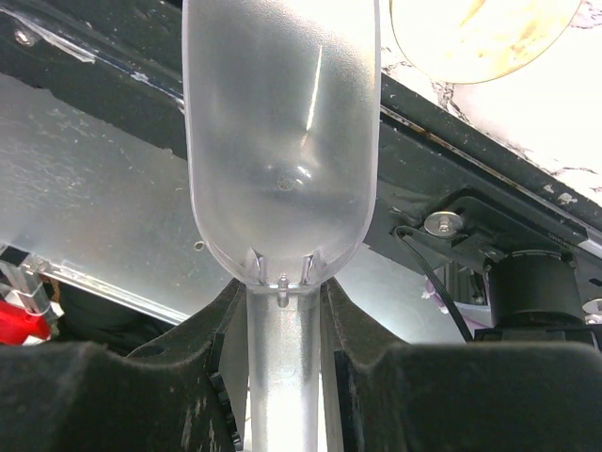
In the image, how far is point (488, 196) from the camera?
277 mm

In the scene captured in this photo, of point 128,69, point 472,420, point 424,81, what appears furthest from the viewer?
point 128,69

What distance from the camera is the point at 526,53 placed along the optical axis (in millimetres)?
180

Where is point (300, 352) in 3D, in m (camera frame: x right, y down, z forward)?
(-0.001, 0.042, 0.125)

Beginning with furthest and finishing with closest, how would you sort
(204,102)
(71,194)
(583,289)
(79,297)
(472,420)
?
1. (79,297)
2. (71,194)
3. (583,289)
4. (204,102)
5. (472,420)

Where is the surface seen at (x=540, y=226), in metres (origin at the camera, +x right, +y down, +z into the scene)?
(0.186, -0.002, 0.288)

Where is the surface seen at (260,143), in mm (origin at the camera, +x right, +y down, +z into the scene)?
(-14, -27, 117)

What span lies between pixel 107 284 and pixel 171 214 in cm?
30.2

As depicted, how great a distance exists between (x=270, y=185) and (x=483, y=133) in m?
0.177

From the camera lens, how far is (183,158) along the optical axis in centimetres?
31.5

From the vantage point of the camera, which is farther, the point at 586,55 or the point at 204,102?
the point at 586,55

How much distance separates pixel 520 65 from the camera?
0.606ft

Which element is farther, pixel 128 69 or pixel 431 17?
pixel 128 69

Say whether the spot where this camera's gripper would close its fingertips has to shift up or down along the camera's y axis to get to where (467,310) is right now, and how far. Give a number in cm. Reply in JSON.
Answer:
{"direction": "down", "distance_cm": 7.1}

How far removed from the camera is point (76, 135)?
32.4cm

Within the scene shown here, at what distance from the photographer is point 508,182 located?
270 mm

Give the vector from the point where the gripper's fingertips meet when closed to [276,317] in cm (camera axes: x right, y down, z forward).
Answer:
(-0.3, 1.0, -2.7)

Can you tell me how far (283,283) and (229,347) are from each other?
0.040m

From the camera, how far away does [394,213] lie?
30.6 centimetres

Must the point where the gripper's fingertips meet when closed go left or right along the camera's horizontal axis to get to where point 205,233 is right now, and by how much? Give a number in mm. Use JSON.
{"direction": "left", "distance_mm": 26}

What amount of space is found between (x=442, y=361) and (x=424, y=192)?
27.0 centimetres

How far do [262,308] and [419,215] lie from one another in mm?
216

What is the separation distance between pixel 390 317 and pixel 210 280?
24.0 cm

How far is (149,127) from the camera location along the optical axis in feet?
0.967

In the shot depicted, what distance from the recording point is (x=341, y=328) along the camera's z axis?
85mm

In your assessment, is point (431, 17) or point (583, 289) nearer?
point (431, 17)

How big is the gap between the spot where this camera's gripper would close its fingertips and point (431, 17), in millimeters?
145
